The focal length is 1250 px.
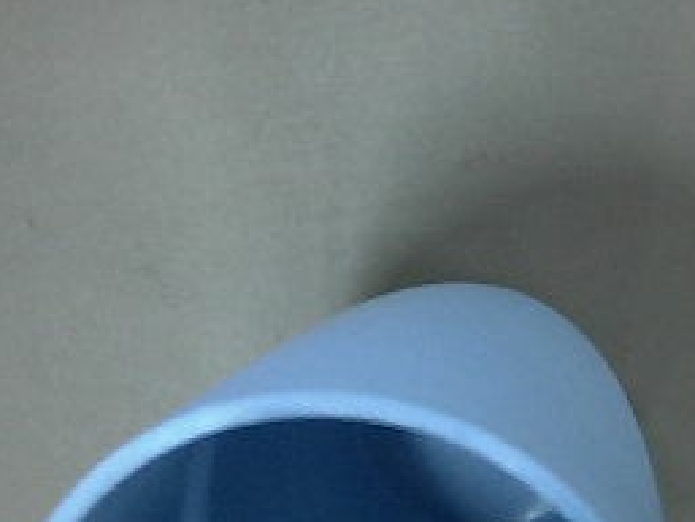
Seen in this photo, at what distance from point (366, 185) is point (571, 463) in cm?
10.6

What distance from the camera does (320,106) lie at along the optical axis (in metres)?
0.239

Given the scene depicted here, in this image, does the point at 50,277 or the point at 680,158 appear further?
the point at 50,277

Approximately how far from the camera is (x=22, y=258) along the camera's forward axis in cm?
26.1

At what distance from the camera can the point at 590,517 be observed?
134 mm

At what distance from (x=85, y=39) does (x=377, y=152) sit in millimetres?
59

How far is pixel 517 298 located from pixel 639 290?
2.4cm

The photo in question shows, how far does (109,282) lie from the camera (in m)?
0.257

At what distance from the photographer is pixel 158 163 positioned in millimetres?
249

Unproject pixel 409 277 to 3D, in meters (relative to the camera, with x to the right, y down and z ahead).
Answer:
(0.012, 0.003, 0.242)

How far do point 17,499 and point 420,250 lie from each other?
10.0 cm

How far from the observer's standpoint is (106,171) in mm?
252

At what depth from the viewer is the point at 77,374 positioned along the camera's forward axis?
263 mm

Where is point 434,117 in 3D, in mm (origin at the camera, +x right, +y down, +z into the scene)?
(16, -27, 234)

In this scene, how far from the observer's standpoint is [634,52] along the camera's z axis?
0.222m

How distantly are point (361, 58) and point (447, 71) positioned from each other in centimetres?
1.6

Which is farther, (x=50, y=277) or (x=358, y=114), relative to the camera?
(x=50, y=277)

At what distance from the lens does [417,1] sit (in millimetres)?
230

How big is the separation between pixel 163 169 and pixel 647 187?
0.304 feet

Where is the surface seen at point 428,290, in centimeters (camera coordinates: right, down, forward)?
(1.5, 0.5, 23.1)
